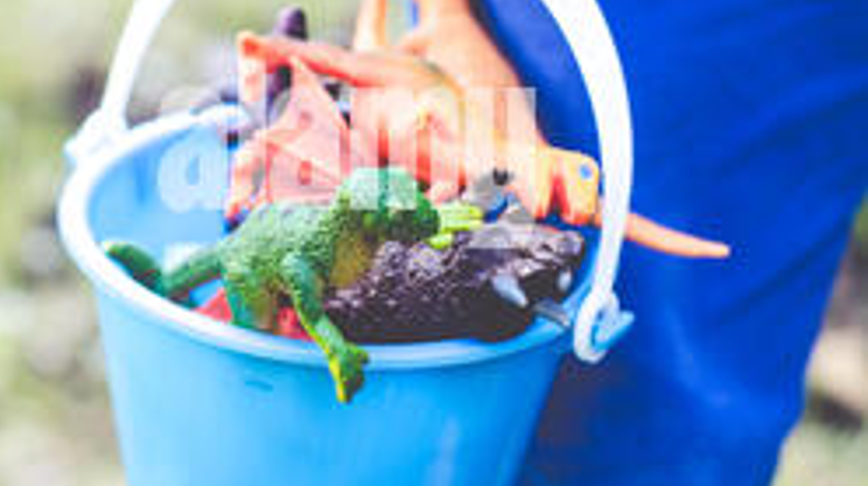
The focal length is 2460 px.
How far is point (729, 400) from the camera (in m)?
0.687
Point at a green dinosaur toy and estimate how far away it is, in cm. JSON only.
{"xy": [306, 256], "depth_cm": 59.2}
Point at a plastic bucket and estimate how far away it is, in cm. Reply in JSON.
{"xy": [264, 431], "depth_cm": 62.5}
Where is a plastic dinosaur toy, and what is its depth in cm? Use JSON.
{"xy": [418, 110], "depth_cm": 63.5}
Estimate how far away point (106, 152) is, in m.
0.684
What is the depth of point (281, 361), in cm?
60.3
